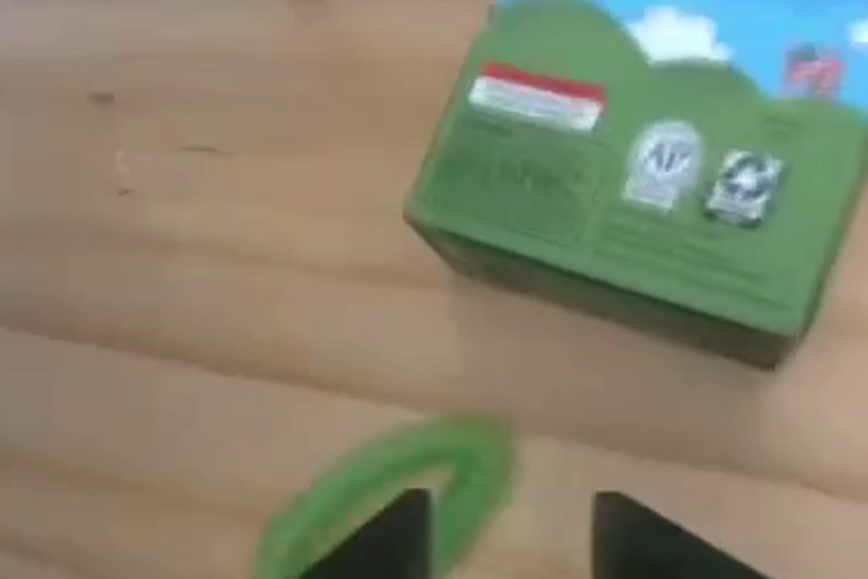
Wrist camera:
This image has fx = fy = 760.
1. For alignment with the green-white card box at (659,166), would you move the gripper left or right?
right
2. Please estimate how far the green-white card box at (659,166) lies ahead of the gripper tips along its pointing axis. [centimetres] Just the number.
3.8
